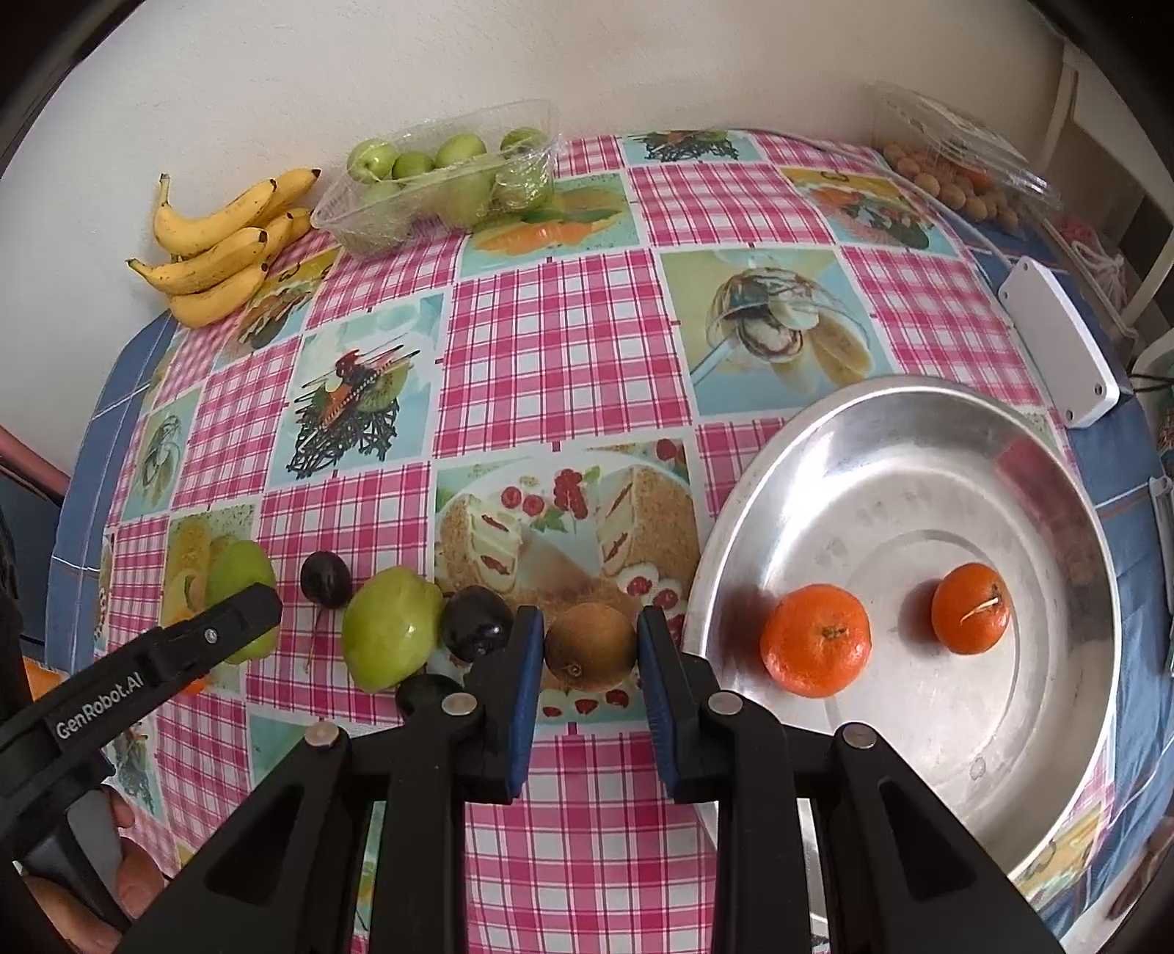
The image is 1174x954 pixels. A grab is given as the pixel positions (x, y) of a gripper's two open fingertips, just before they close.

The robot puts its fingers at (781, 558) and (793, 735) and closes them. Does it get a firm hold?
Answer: Yes

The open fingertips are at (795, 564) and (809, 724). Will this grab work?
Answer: Yes

